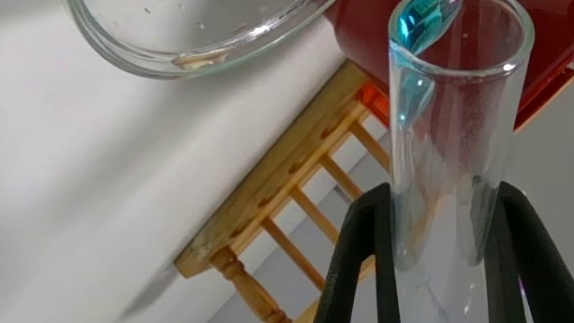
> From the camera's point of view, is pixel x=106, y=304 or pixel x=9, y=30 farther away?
pixel x=106, y=304
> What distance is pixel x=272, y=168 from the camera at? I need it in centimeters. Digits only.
35.0
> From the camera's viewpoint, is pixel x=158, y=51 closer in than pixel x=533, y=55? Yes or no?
yes
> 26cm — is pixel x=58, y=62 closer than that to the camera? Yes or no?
yes
